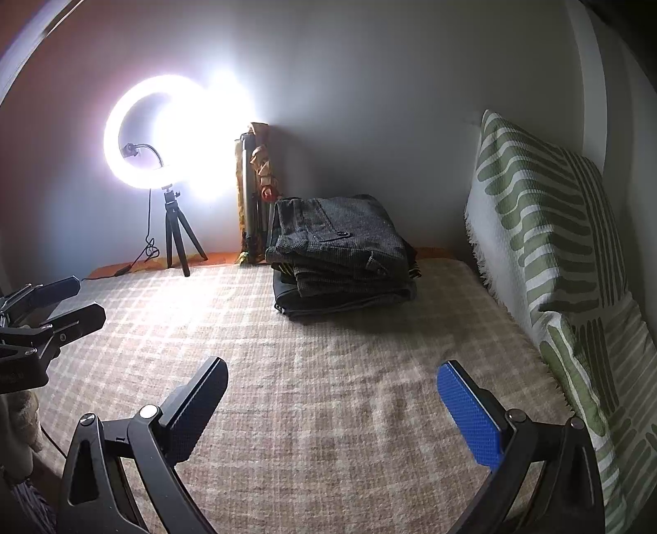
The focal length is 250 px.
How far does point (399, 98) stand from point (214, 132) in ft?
1.421

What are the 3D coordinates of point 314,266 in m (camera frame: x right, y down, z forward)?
(-0.021, -0.001, 0.384)

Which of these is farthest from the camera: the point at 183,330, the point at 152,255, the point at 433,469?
the point at 152,255

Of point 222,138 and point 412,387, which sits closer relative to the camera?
point 412,387

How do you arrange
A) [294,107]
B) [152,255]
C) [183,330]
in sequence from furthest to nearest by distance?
1. [152,255]
2. [294,107]
3. [183,330]

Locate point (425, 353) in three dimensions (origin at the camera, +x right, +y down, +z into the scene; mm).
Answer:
(146, 127, 344)

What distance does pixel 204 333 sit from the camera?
37.9 cm

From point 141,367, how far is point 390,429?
0.376 metres

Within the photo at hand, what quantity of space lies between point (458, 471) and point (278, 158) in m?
0.644

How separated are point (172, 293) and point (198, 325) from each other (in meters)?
0.145

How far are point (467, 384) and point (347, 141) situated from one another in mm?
558

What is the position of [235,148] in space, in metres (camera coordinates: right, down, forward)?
(-0.213, -0.275, 0.514)

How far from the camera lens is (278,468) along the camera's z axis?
200 millimetres

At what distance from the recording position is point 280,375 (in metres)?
0.314

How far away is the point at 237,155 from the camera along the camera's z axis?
0.519m

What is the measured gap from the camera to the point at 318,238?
16.87 inches

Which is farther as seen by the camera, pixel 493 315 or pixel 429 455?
pixel 493 315

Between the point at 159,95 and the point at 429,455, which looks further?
the point at 159,95

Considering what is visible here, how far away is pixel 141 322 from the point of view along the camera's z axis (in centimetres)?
39.0

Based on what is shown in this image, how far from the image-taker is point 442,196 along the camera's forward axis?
0.593 m

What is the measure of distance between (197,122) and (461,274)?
0.712m

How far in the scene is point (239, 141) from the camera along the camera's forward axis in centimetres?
50.5

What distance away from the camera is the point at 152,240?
58.0 cm
